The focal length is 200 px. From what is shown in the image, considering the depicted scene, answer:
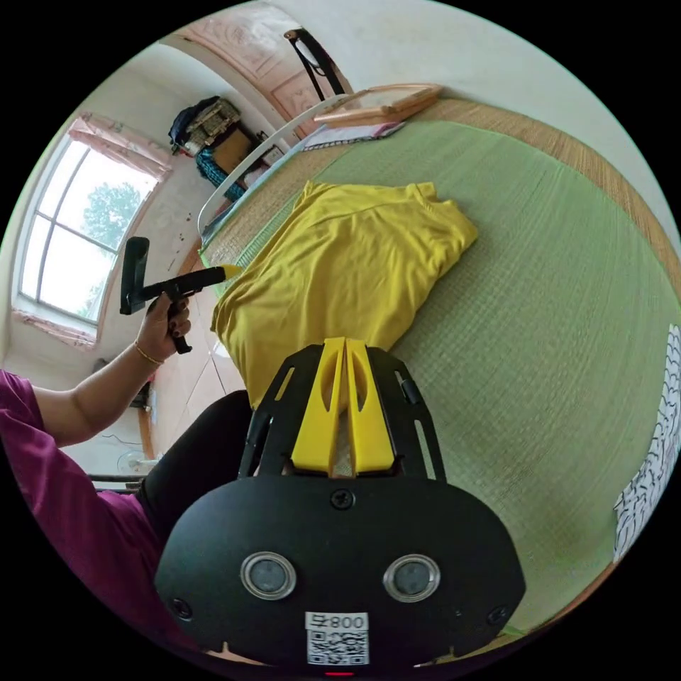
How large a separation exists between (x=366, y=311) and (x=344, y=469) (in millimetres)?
197

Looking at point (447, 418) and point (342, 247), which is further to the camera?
point (342, 247)

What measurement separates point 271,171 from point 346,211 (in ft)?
1.805

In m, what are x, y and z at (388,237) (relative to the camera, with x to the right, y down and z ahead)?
(0.063, -0.149, 0.250)

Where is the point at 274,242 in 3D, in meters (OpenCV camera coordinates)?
(-0.134, -0.200, 0.345)

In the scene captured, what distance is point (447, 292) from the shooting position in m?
0.219

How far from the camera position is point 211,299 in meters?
1.581

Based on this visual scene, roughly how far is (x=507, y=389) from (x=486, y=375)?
1.18 inches

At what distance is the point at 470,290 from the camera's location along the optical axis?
0.678 feet

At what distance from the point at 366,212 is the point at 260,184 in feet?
1.809

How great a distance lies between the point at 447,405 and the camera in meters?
0.191

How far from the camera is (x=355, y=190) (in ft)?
0.947

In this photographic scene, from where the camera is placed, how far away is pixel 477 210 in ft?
0.703

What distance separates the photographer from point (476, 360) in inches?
7.47

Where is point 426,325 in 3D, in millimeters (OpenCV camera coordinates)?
(98, -24, 223)

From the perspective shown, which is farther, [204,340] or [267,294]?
[204,340]

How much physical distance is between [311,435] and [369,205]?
13.04 inches

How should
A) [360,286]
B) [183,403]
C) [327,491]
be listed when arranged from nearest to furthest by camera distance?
[327,491], [360,286], [183,403]

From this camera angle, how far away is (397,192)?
249 millimetres

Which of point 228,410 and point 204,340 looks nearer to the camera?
point 228,410

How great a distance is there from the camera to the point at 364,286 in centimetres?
25.1

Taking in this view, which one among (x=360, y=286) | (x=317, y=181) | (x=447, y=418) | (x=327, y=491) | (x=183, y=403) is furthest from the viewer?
(x=183, y=403)

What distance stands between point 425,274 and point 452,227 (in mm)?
83
